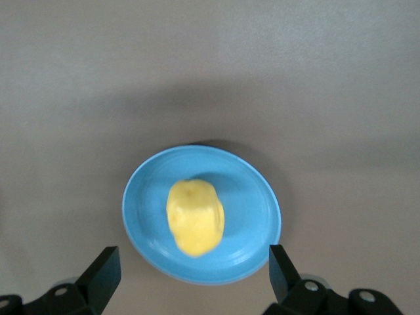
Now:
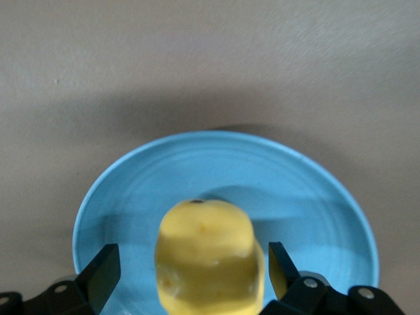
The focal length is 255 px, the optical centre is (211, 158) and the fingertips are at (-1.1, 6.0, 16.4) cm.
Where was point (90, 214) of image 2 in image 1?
[132, 186]
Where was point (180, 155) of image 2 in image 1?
[178, 156]
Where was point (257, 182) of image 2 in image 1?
[220, 169]
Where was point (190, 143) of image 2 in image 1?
[184, 150]
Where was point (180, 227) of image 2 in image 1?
[178, 193]
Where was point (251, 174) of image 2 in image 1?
[217, 165]
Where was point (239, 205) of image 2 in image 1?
[209, 181]
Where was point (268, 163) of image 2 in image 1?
[225, 160]
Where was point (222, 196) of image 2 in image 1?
[202, 177]
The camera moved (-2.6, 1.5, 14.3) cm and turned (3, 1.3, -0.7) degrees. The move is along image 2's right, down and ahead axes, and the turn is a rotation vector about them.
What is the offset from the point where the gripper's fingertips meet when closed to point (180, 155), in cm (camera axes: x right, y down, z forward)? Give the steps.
Match in image 1: (178, 156)
Lens distortion: small
Corrected for the turn = (178, 156) rotated by (-3, -1.3, 0.7) degrees = (172, 169)
Parallax in y = 169 - 155 = 14 px
Pixels from centre = 169 - 158 = 11 px
Depth = (focal length * move down - pixels from centre * move ahead) / parallax = (255 * 1.5 - 11 * 14.3) / 14 = (382.5 - 157.3) / 14 = 225.2 / 14 = 16.1 cm
Right of the camera = (x - centre x) * depth / focal length = (180 - 211) * 16.1 / 255 = -2.0 cm
Down from the camera = (y - centre y) * depth / focal length = (155 - 158) * 16.1 / 255 = -0.2 cm
From the fingertips = (right, down, depth) - fingertips = (-2.0, -0.2, 16.1) - (-1.1, 6.0, 16.4) = (-0.9, -6.2, -0.3) cm
If I closed now, would that point be between the fingertips? no
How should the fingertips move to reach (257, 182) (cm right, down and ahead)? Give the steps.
Match in image 1: (220, 169)
Lens distortion: small
Corrected for the turn = (220, 169) rotated by (-3, -1.3, 0.7) degrees = (214, 182)
Parallax in x = 214 - 257 = -43 px
Pixels from centre = 214 - 211 = 3 px
Depth = (focal length * move right - pixels from centre * move ahead) / parallax = (255 * (-2.6) - 3 * 14.3) / (-43) = (-663 - 42.9) / (-43) = -705.9 / (-43) = 16.4 cm
Right of the camera = (x - centre x) * depth / focal length = (257 - 211) * 16.4 / 255 = 3.0 cm
Down from the camera = (y - centre y) * depth / focal length = (182 - 158) * 16.4 / 255 = 1.5 cm
From the fingertips = (right, down, depth) - fingertips = (3.0, 1.5, 16.4) - (-1.1, 6.0, 16.4) = (4.1, -4.5, 0.0) cm
If I closed now, would that point be between the fingertips? no
